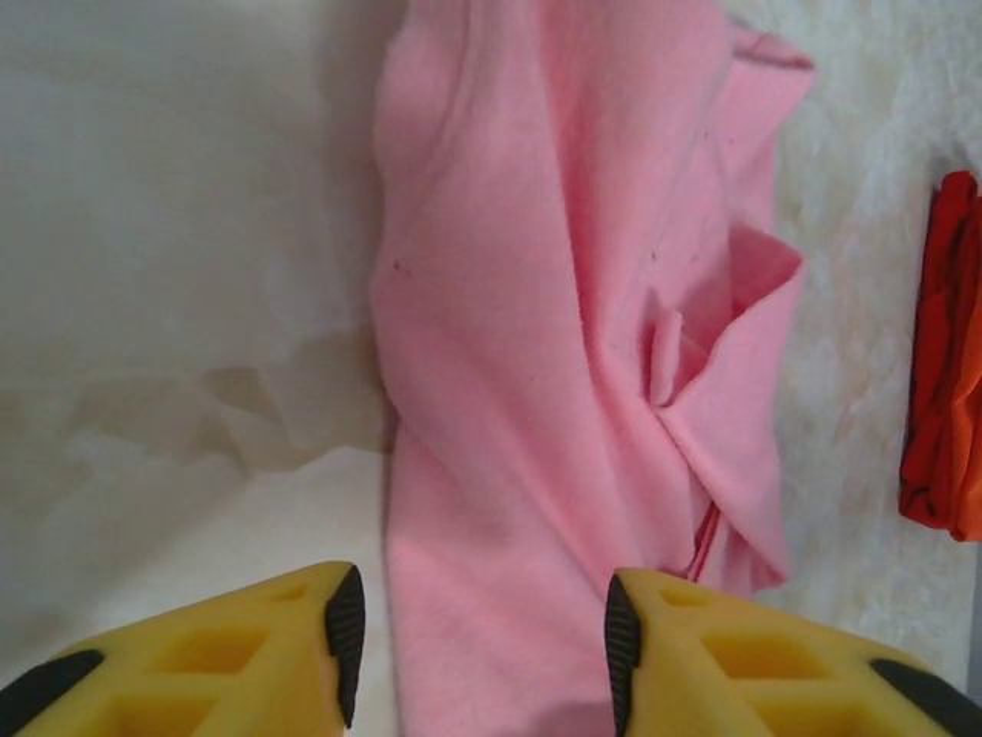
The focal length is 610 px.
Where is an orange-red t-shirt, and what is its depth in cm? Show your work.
Pixel: (938, 369)
Endpoints: (940, 186), (940, 528)
Span in pixels = 528 - 186 = 342 px
Real span ≈ 20.3 cm
Depth = focal length * real span / span in pixels = 610 * 20.3 / 342 = 36.2 cm
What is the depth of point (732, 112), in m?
0.19
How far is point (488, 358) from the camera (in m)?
0.12
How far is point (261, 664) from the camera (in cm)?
6.3
